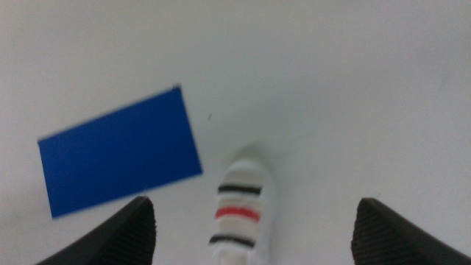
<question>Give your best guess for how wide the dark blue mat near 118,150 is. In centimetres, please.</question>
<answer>9.7</answer>
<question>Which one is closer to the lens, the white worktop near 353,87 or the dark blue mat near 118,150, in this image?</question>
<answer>white worktop</answer>
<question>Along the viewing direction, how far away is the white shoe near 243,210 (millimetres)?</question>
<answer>275</answer>
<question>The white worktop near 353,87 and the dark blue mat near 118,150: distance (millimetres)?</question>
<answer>256</answer>
